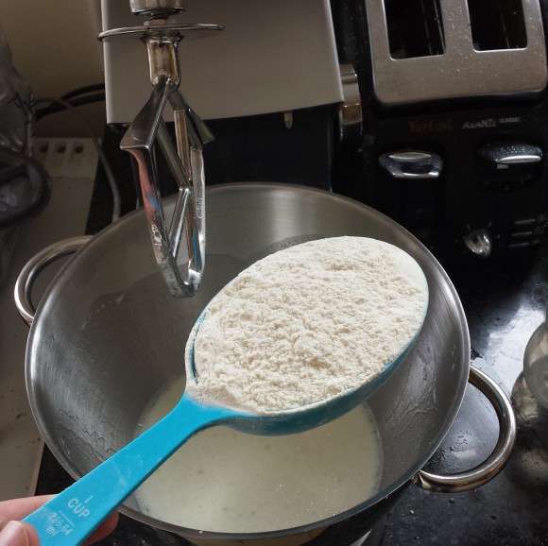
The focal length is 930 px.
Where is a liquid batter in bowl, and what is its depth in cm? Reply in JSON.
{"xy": [263, 474], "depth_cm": 53.6}
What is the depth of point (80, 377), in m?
0.527
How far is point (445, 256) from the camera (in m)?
0.616
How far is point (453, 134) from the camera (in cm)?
55.7
